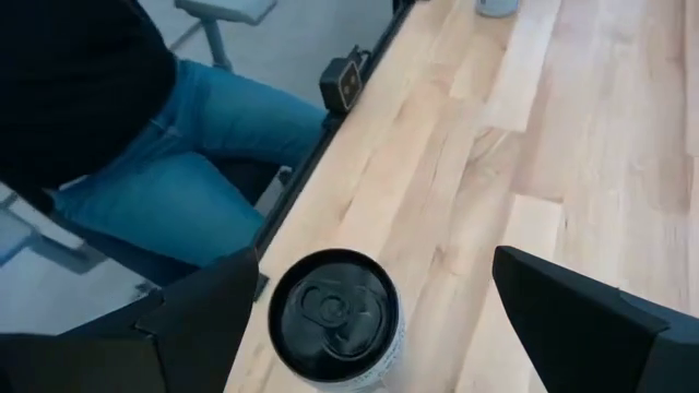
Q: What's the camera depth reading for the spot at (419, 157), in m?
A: 0.375 metres
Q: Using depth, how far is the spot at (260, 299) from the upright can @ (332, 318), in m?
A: 0.193 metres
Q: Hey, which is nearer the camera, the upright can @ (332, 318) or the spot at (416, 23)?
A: the upright can @ (332, 318)
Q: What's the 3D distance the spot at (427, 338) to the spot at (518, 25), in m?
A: 0.425 metres
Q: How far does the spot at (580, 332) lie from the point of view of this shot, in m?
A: 0.073 metres
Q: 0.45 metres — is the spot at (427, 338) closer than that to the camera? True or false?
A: true
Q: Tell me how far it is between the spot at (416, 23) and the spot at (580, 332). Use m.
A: 0.524 metres
